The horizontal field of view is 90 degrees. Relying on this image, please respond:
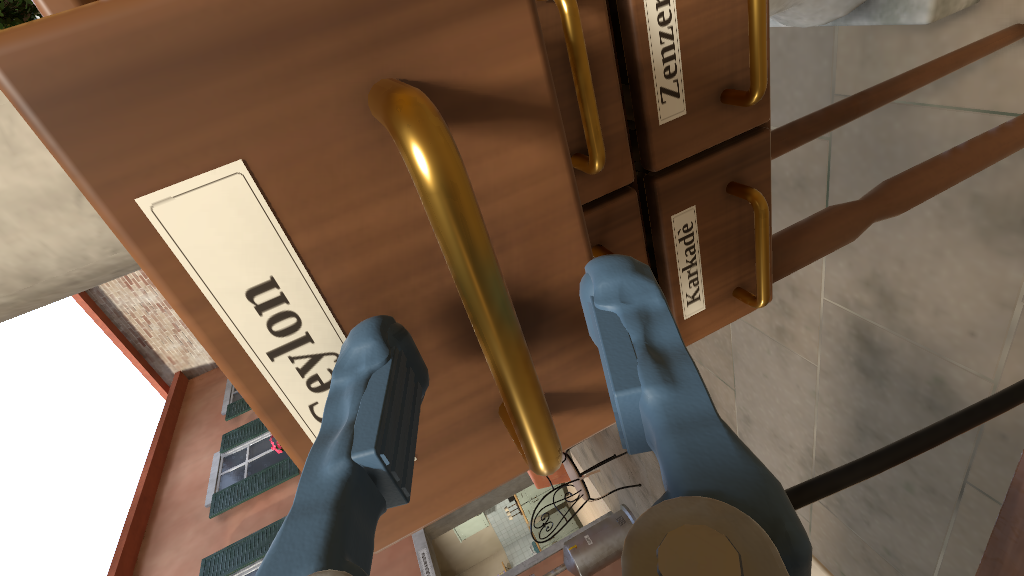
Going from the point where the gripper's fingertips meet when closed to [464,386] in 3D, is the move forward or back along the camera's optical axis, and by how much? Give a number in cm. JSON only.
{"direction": "forward", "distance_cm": 3.3}

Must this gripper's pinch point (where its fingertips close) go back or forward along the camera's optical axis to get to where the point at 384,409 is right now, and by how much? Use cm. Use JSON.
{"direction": "back", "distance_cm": 2.5}

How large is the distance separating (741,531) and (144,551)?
393.90 inches

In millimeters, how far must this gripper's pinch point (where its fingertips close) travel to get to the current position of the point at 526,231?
32

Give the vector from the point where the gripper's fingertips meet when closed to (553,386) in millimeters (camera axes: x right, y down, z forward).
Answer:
(17, 23, 46)

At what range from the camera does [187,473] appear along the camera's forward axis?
28.545 feet

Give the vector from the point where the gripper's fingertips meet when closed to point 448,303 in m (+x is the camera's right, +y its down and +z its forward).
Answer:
(-0.015, -0.005, 0.019)

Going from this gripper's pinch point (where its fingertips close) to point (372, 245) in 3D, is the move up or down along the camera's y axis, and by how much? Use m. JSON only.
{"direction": "up", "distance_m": 0.020}

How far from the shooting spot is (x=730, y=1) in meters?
0.328

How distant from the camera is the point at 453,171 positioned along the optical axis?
9.1 centimetres

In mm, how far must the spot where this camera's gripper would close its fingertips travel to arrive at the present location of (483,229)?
32

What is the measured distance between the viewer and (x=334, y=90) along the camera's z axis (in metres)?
0.109

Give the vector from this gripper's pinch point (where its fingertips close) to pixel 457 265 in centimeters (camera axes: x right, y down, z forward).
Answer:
(-0.8, -1.4, -2.3)

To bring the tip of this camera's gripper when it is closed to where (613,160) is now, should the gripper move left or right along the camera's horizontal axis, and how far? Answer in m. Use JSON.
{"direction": "right", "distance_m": 0.071}

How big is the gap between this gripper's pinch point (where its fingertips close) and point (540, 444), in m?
0.032

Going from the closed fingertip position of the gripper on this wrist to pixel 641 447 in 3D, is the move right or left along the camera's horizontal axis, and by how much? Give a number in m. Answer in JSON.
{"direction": "right", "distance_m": 0.026}

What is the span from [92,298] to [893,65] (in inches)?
497.76

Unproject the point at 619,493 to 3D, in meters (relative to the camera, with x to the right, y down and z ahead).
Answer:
(1.084, 2.073, 5.149)

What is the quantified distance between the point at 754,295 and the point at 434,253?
0.371m

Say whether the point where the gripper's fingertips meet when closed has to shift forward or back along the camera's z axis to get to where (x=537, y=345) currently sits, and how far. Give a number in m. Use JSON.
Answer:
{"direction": "forward", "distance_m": 0.037}
